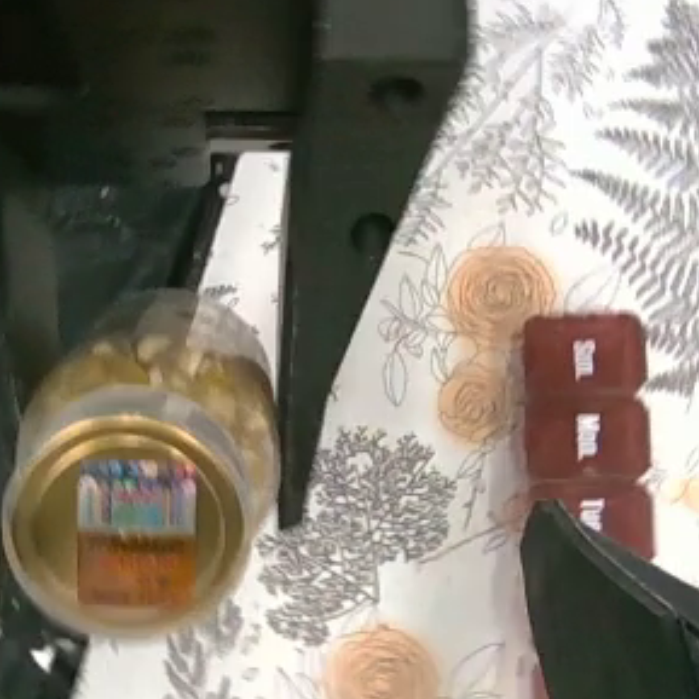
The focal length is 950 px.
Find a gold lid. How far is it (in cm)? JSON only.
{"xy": [44, 540], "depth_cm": 15.0}
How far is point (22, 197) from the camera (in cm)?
19.5
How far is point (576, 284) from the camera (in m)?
0.346
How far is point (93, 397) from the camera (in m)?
0.161
